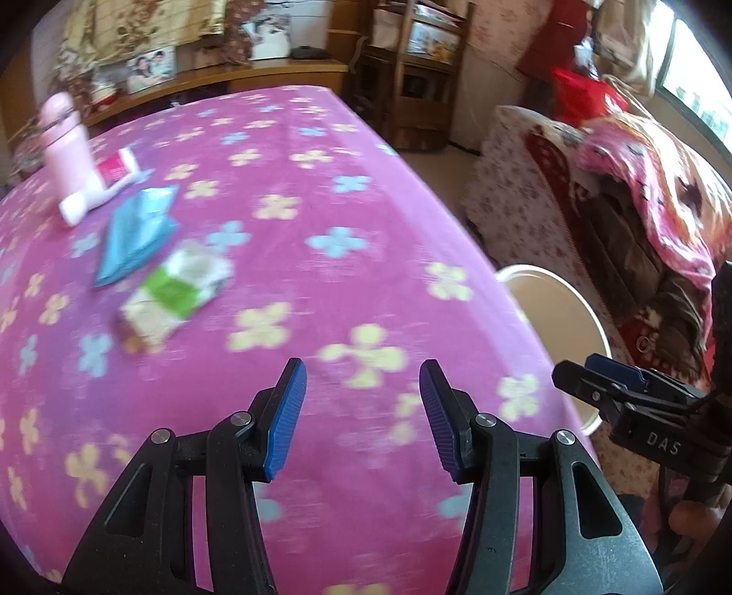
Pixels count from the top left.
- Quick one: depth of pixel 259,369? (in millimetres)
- 159mm
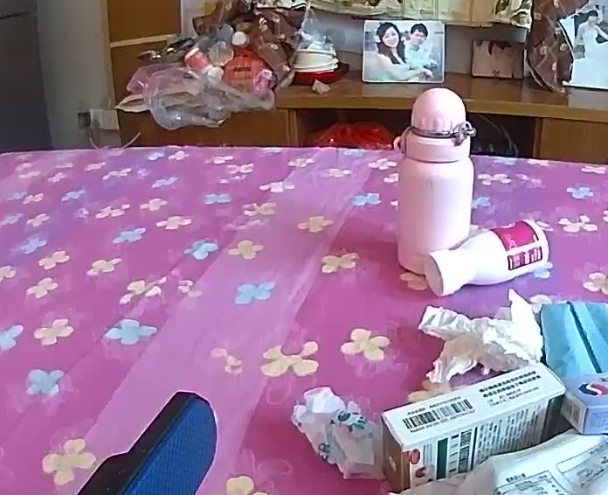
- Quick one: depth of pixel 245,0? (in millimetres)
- 1525mm
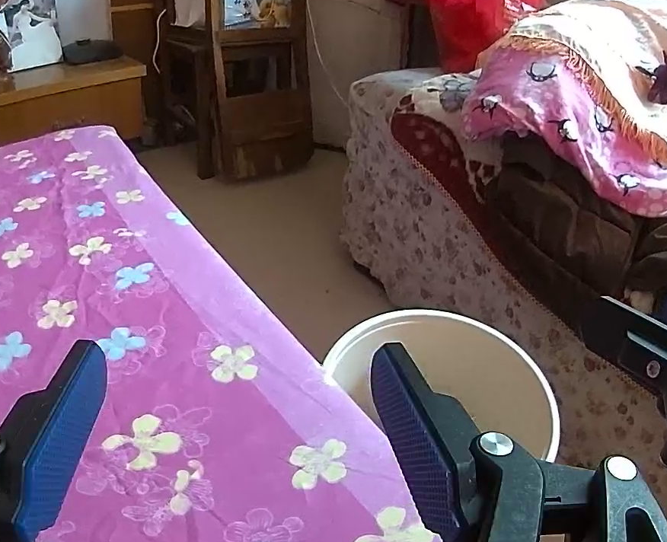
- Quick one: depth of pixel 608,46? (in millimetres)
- 712mm
